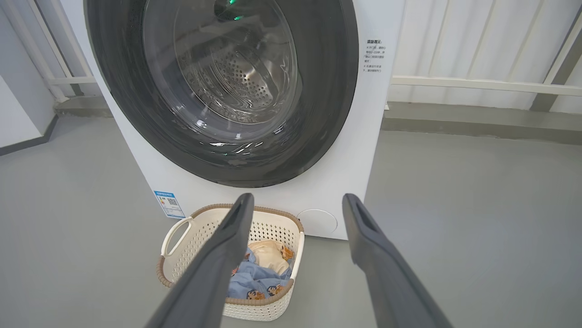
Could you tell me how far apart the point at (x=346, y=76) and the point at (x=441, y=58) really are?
106.0cm

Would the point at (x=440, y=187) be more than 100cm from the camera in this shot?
no

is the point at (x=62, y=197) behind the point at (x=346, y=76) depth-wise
yes

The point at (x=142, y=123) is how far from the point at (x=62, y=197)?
69.9cm

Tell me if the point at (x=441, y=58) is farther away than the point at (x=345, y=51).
yes

